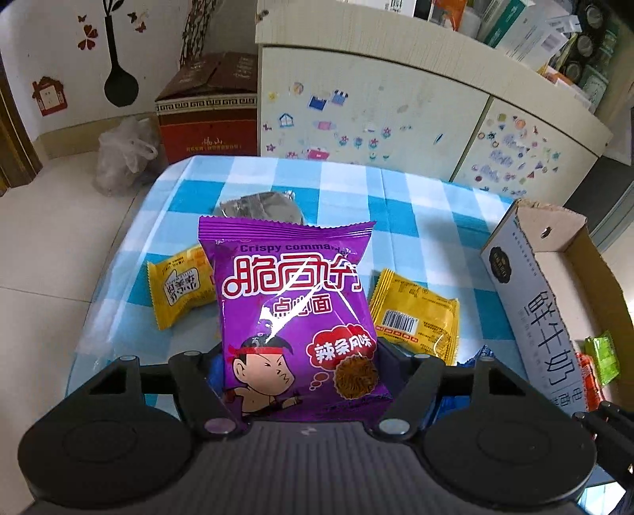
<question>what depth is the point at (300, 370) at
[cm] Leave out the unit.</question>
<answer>12.1</answer>
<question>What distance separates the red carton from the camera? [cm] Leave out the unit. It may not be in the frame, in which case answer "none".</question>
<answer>48.5</answer>
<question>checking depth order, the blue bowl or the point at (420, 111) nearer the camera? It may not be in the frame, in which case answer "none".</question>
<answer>none</answer>
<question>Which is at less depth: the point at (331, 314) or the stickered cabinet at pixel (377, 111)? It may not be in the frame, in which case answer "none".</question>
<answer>point at (331, 314)</answer>
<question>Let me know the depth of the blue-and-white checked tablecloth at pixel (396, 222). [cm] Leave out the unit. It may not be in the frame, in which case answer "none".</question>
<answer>30.9</answer>
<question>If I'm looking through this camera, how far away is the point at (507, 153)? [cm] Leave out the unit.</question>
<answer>31.6</answer>
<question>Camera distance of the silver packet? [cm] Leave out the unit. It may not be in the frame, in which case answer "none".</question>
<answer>26.4</answer>
